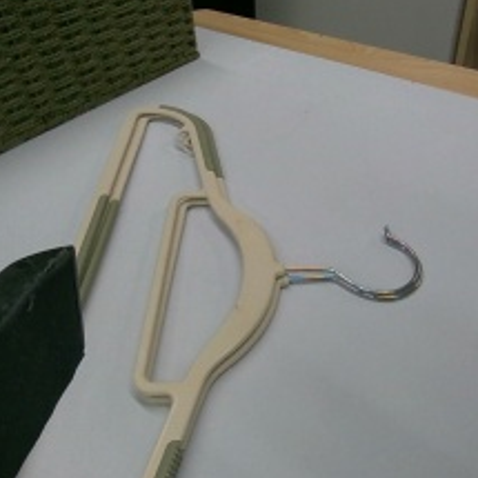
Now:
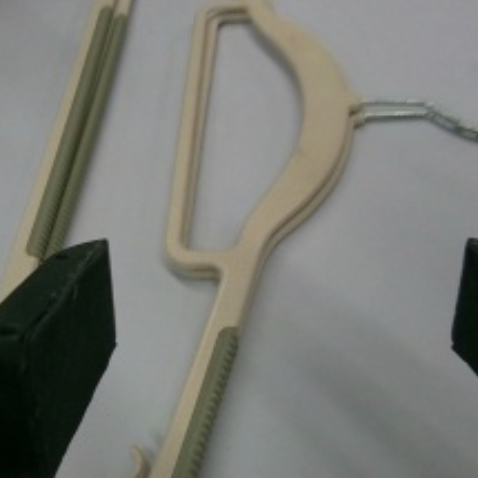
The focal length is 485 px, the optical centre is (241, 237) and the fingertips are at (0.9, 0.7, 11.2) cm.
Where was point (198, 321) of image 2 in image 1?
[153, 438]
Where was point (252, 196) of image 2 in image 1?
[201, 340]
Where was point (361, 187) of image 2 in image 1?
[283, 334]
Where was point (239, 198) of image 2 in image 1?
[191, 342]
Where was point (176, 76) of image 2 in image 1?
[152, 247]
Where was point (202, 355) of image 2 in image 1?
[153, 463]
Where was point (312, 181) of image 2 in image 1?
[246, 327]
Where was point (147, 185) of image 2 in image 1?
[124, 332]
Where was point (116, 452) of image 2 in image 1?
out of view
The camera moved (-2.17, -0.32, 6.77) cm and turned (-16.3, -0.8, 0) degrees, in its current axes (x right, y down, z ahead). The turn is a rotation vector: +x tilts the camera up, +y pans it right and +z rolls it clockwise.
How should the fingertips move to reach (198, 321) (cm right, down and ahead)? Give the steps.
Match in image 1: (153, 438)
Lens distortion: small
With the camera's turn undone = (153, 438) rotated by (16.3, 0.8, 0) degrees = (166, 290)
Shift in x = 166 - 198 = -32 px
Pixels from centre = 166 - 241 = -75 px
Depth = (focal length · move right - pixels from centre · move ahead) / shift = (485 · (-2.17) - (-75) · 6.77) / (-32) = (-1052.45 - (-507.75)) / (-32) = -544.7 / (-32) = 17.0 cm
Right of the camera = (x - centre x) · depth / focal length = (198 - 241) · 17.0 / 485 = -1.5 cm
Down from the camera = (y - centre y) · depth / focal length = (321 - 237) · 17.0 / 485 = 2.9 cm
From the fingertips = (right, down, depth) - fingertips = (-1.5, 2.9, 17.0) - (0.9, 0.7, 11.2) = (-2.4, 2.2, 5.8) cm
Is that point where the fingertips would close? no
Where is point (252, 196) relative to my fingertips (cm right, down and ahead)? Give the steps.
Match in image 1: (201, 340)
Lens distortion: small
With the camera's turn undone = (201, 340) rotated by (16.3, 0.8, 0) degrees = (209, 200)
Shift in x = 209 - 252 = -43 px
Pixels from centre = 209 - 241 = -32 px
Depth = (focal length · move right - pixels from centre · move ahead) / shift = (485 · (-2.17) - (-32) · 6.77) / (-43) = (-1052.45 - (-216.64)) / (-43) = -835.81 / (-43) = 19.4 cm
Right of the camera = (x - centre x) · depth / focal length = (252 - 241) · 19.4 / 485 = 0.4 cm
Down from the camera = (y - centre y) · depth / focal length = (196 - 237) · 19.4 / 485 = -1.6 cm
From the fingertips = (right, down, depth) - fingertips = (0.4, -1.6, 19.4) - (0.9, 0.7, 11.2) = (-0.5, -2.3, 8.2) cm
Is that point where the fingertips would close? no
